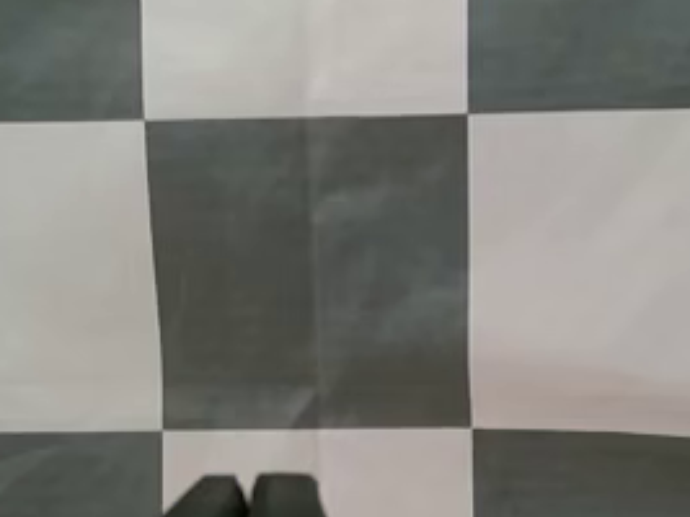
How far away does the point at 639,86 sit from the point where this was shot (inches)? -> Somewhere near 17.7 in.
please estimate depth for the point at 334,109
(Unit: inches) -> It's about 18.8 in away.
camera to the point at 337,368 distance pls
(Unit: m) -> 0.500 m from the camera.
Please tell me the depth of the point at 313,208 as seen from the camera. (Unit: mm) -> Somewhere near 487 mm.
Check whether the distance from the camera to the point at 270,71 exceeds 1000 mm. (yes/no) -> no
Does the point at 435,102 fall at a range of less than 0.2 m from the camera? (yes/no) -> no
